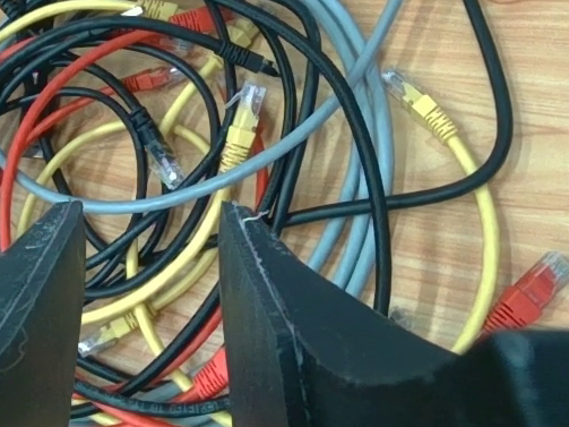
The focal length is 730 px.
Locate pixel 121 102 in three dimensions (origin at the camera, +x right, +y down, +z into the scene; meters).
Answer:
(-0.091, -0.062, 0.398)

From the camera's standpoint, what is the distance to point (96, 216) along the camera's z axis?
388 mm

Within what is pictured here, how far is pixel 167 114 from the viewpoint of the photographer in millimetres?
372

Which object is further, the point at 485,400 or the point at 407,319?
the point at 407,319

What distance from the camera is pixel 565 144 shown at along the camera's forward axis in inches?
12.96

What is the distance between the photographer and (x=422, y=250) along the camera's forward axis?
1.098 feet

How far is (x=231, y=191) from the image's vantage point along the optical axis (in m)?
0.351

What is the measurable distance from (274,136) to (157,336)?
114 millimetres

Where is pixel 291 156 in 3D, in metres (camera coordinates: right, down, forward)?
(0.002, -0.026, 0.334)

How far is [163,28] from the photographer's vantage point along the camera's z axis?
36.5 centimetres

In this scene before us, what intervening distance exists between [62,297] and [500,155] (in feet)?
0.832

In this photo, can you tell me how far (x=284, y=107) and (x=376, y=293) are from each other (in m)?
0.116

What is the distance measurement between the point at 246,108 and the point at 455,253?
109 millimetres

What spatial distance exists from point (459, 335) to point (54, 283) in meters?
0.247

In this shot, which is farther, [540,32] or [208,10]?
[208,10]

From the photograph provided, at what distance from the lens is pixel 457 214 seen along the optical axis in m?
0.335

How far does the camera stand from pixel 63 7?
38.9cm

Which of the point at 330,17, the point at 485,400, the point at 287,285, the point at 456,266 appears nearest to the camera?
the point at 485,400

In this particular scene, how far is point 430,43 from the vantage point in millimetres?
359

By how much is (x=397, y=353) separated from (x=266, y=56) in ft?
1.054

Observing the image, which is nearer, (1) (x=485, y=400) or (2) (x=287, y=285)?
(1) (x=485, y=400)

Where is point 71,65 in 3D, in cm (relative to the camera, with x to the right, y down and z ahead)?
(-11.0, -7.6, 36.1)

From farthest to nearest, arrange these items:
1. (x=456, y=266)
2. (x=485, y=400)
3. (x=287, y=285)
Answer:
(x=456, y=266), (x=287, y=285), (x=485, y=400)
